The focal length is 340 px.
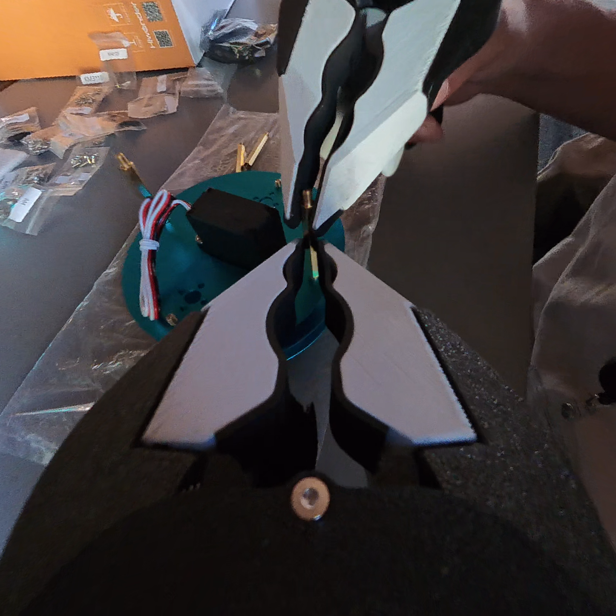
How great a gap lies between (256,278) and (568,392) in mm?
203

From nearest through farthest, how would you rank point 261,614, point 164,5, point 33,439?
point 261,614
point 33,439
point 164,5

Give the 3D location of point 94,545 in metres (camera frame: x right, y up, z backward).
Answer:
(-0.029, -0.032, -0.051)

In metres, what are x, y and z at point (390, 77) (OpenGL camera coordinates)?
(0.031, 0.087, -0.120)

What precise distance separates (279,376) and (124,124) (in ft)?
1.16

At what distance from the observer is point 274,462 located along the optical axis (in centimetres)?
17.2

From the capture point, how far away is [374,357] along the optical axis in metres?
0.08

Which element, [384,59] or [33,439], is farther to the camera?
[33,439]

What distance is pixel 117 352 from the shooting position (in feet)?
0.69

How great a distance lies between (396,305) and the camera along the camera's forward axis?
0.10 meters

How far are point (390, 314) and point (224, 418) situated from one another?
0.163ft

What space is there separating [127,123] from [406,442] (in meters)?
0.38

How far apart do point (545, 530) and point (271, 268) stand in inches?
3.49

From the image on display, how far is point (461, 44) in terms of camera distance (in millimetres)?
113

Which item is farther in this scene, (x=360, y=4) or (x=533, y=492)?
(x=360, y=4)

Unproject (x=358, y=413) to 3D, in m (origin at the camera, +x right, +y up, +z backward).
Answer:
(0.010, -0.021, -0.071)

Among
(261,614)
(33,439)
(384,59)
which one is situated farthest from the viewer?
(33,439)

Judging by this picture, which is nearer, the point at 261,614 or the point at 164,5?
the point at 261,614

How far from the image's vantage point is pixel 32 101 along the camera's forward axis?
14.68 inches

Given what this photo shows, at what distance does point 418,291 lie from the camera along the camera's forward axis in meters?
0.21

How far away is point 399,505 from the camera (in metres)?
0.05

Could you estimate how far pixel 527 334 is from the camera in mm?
189
